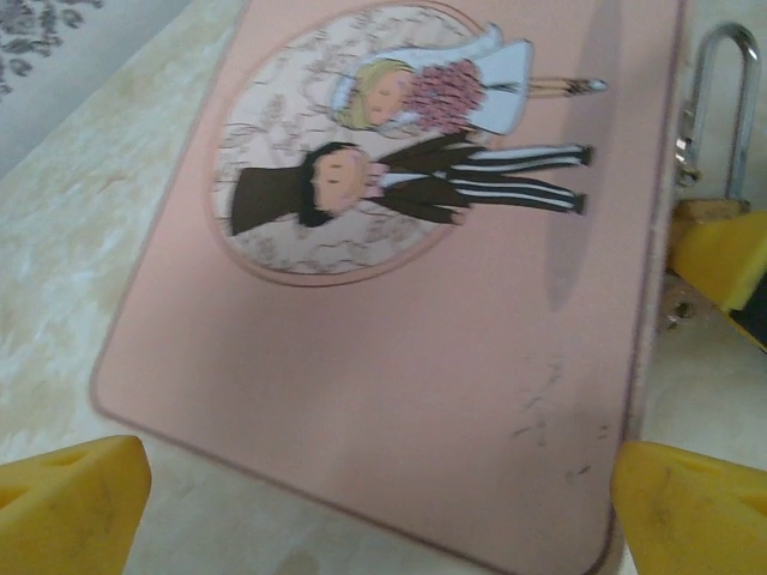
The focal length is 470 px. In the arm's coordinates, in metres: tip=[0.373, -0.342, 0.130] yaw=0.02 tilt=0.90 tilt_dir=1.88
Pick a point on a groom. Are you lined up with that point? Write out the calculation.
Groom: at (435, 179)
Going straight down, the gripper lands at: (418, 468)
Error right in the image ≈ 0.009 m
Error up in the image ≈ 0.082 m
Image right, in the arm's axes = (cos(yaw), sin(yaw)) = (cos(0.02), sin(0.02)) = (1.000, 0.020)
Image up, in the arm's axes = (-sin(yaw), cos(yaw)) = (-0.020, 1.000)
Move = error right × image right + error up × image up = 0.009 × (1.000, 0.020) + 0.082 × (-0.020, 1.000) = (0.007, 0.082) m
Goal = tip + move = (0.373, -0.342) + (0.007, 0.082) = (0.380, -0.260) m
Length of the move = √(0.007² + 0.082²) = 0.082 m
Lined up (within 0.02 m)? 0.082 ≥ 0.02, so no
